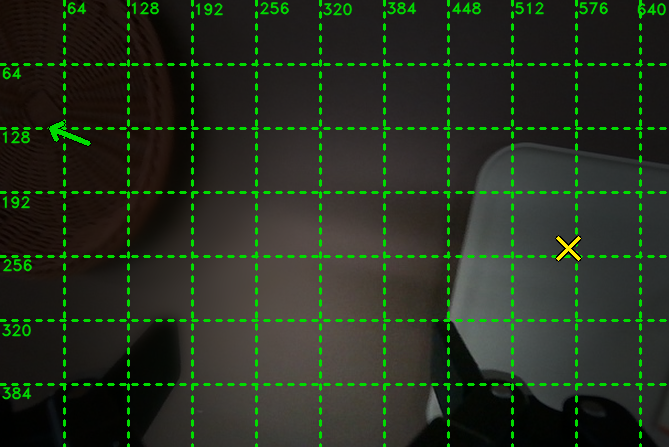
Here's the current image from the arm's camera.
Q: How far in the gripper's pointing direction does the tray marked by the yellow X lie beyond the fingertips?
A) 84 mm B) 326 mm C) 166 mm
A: C
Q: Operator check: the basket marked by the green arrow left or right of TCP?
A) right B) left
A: B
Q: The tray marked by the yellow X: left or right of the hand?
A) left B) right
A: B
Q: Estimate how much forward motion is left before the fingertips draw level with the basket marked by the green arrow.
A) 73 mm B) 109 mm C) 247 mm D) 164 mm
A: C
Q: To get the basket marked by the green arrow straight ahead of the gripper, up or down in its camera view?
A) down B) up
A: B
